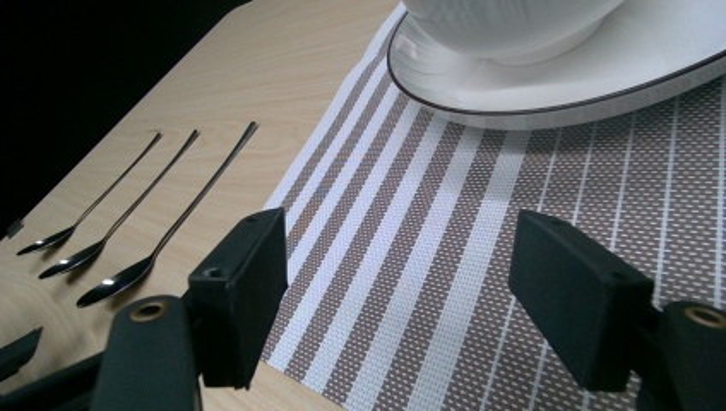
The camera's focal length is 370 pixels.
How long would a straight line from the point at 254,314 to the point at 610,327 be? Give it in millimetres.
My estimate is 67 millimetres.
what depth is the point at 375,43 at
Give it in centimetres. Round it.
The point at 375,43 sits about 31 centimetres away.
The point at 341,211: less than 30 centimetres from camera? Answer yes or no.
Yes
